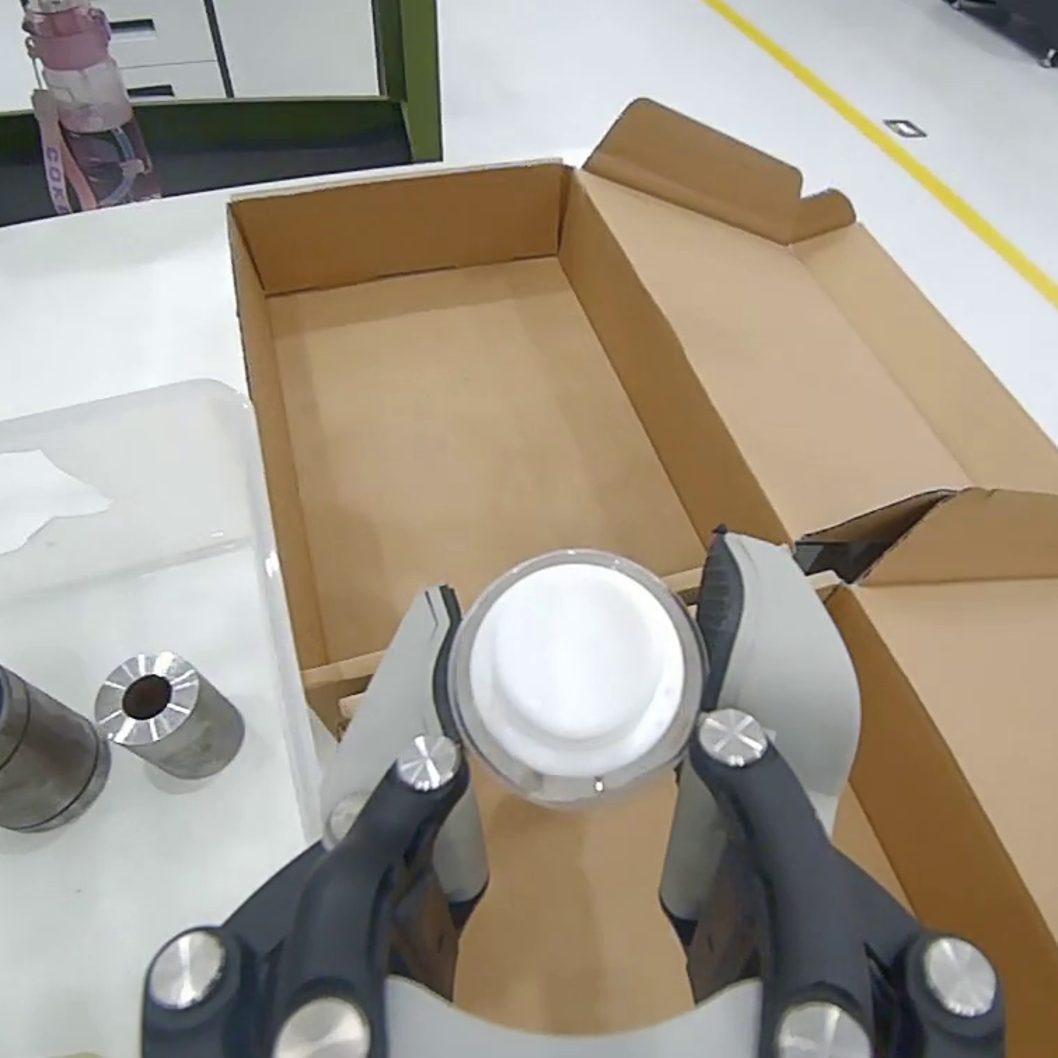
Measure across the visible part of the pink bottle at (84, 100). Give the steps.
Actual size: about 9.4 cm
Edge pixels: (35, 112), (125, 92)
Apparent size = sqrt((125 - 35)^2 + (112 - 92)^2) = 92 px
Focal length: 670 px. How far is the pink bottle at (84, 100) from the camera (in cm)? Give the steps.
Depth = focal length * actual size / apparent size = 670 * 9.4 / 92 = 68.5 cm
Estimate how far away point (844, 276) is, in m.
0.51
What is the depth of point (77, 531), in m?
0.30
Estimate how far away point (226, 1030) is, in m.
0.06
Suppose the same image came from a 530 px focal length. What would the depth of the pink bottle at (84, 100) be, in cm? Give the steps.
Depth = focal length * actual size / apparent size = 530 * 9.4 / 92 = 54.2 cm
